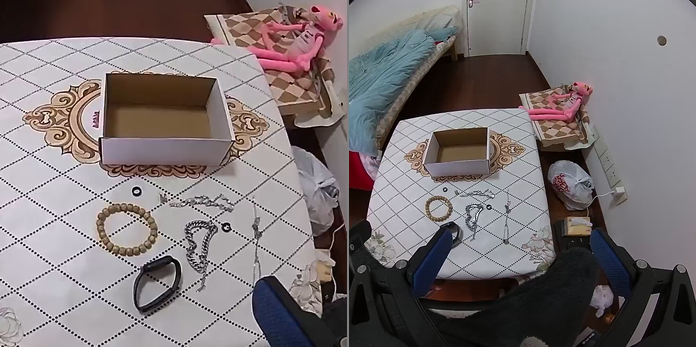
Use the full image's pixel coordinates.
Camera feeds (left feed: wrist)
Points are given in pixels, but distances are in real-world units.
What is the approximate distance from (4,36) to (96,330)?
136.2cm

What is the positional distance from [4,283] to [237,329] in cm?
31.0

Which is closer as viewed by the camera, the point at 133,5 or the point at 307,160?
the point at 307,160

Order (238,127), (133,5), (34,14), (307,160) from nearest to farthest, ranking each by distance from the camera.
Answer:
(238,127) < (307,160) < (34,14) < (133,5)

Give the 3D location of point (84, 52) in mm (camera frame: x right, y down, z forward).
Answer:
(-165, -237, 555)

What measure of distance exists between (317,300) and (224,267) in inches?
6.33

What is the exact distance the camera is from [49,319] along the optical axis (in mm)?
331

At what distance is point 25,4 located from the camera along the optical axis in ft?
4.329

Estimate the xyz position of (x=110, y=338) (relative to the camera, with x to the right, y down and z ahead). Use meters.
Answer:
(-0.070, 0.200, 0.335)

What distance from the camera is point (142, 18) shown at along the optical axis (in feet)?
4.475

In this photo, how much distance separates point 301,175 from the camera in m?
0.841

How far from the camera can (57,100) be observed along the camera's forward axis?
0.488 meters

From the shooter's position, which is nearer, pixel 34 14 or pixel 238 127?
pixel 238 127

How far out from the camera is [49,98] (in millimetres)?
488

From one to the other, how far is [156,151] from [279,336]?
0.349 m

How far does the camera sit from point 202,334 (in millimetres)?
357

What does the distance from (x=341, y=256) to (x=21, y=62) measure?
1024 mm

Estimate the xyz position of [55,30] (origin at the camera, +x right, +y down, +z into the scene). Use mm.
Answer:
(-509, -660, 1237)

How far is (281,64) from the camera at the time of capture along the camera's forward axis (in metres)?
0.959

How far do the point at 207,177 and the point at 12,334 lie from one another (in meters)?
0.349

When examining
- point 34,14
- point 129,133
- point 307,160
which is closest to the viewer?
point 129,133

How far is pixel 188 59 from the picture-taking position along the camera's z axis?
0.586 metres

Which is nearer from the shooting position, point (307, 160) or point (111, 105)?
point (111, 105)
